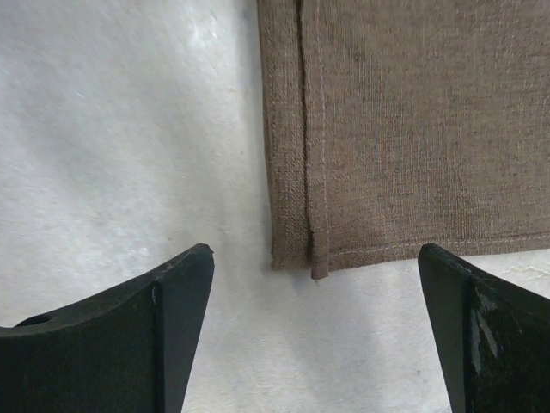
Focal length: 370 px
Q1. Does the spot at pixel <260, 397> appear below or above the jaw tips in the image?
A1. Below

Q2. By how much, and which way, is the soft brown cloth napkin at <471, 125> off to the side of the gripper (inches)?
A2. 2.9 to the right

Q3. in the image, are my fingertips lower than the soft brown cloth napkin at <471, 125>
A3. Yes

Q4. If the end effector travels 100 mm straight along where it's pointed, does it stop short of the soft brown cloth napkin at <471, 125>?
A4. No

